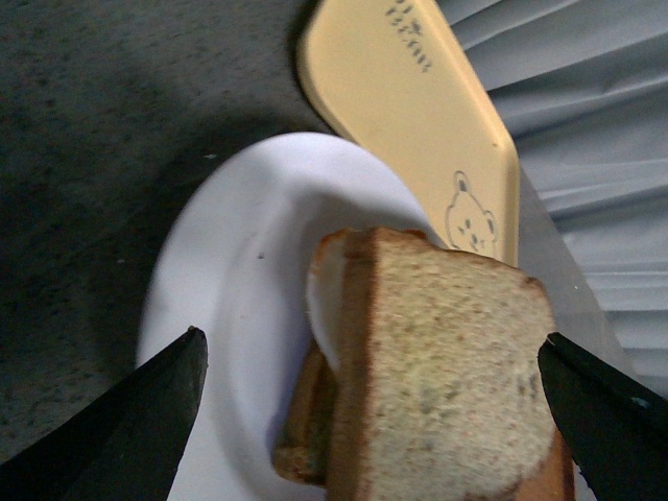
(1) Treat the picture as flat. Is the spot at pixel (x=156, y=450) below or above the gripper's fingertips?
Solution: In the picture, the spot at pixel (x=156, y=450) is below the gripper's fingertips.
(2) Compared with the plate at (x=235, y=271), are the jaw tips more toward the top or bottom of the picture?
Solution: The jaw tips are nearer the bottom of the picture than the plate at (x=235, y=271).
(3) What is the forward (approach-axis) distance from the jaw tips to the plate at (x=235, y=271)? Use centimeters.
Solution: Approx. 6.0 centimeters.
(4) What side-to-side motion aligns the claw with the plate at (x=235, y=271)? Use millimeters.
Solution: Should be 47 millimeters to the left.
